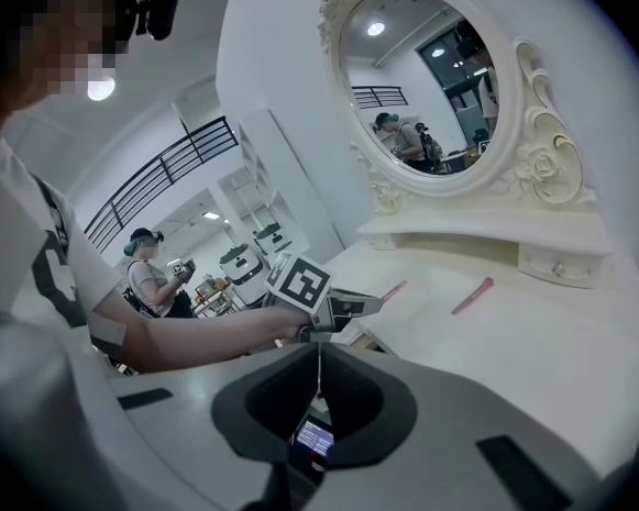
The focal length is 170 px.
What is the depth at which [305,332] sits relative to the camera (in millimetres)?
241

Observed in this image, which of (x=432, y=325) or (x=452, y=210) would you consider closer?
(x=432, y=325)

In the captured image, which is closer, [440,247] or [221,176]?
[440,247]

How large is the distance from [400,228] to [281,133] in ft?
3.954

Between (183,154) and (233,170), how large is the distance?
4.388ft

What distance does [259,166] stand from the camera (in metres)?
1.275

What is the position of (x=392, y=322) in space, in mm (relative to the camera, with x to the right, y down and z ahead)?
(153, 141, 318)

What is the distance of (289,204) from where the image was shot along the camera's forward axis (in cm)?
122.6

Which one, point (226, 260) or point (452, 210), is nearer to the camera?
point (452, 210)

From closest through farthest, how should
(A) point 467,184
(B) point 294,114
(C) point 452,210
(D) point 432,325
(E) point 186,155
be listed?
(D) point 432,325 < (A) point 467,184 < (C) point 452,210 < (B) point 294,114 < (E) point 186,155

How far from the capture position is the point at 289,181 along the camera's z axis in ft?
3.936

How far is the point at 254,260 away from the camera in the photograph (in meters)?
2.504

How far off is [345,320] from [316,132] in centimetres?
95.1

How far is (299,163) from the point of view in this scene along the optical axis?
1198 millimetres

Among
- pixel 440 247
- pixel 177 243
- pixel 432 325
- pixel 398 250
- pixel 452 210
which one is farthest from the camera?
pixel 177 243

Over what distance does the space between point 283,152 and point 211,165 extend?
2707mm

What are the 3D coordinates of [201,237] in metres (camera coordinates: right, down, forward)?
(-2.880, -0.449, 3.575)

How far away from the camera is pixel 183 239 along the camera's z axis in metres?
3.425

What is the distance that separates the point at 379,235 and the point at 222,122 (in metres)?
4.309

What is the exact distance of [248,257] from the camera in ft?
8.013

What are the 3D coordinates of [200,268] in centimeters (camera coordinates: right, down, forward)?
(-297.6, 31.2, 364.4)

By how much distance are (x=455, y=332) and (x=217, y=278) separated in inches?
174.85

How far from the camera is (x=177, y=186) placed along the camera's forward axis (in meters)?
2.628
